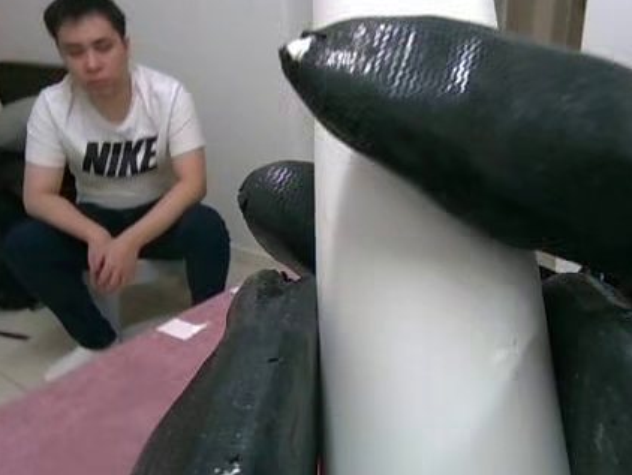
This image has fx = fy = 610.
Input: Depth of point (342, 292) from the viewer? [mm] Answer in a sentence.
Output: The depth of point (342, 292) is 85 mm.
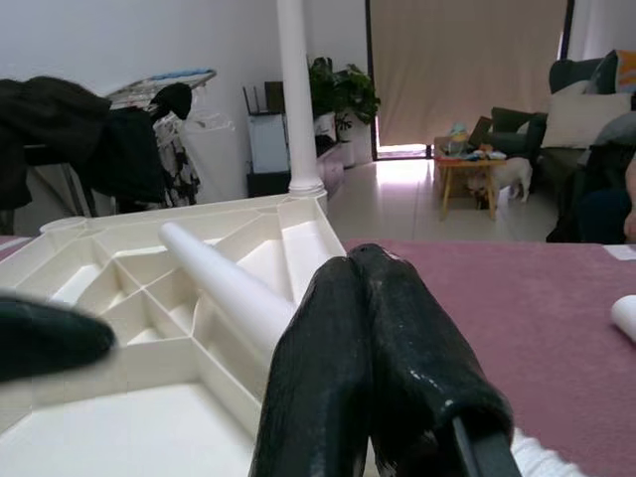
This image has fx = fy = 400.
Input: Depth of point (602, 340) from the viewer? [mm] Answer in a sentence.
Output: The depth of point (602, 340) is 293 mm.
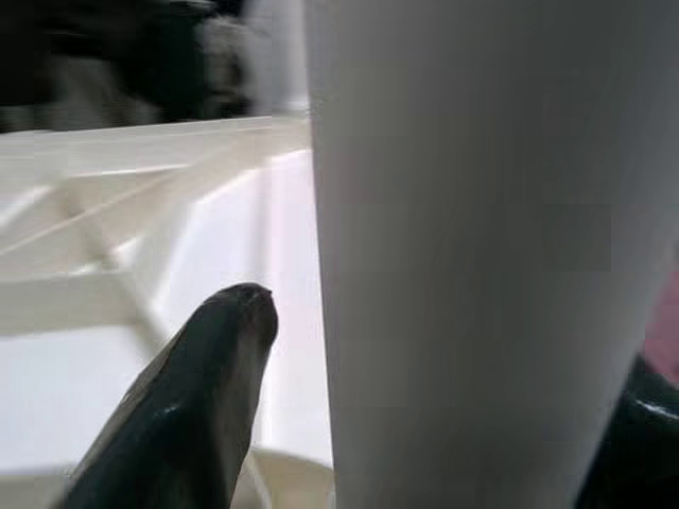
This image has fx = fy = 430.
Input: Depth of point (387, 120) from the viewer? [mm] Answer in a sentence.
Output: The depth of point (387, 120) is 54 mm.
